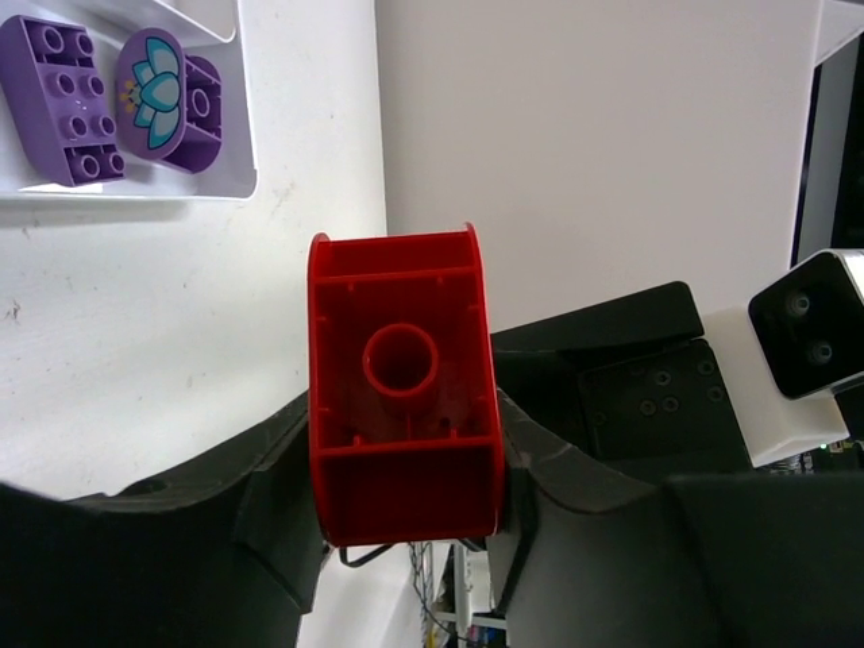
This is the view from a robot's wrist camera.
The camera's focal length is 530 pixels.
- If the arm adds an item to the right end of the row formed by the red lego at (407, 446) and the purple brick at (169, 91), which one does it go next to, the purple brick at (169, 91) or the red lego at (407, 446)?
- The red lego.
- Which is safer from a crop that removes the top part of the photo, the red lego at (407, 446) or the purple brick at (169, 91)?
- The red lego.
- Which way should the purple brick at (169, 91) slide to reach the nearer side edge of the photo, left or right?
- Left.
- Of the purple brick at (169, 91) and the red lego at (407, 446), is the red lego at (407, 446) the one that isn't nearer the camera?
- No.
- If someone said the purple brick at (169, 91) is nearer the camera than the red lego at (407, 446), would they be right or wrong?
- Wrong.
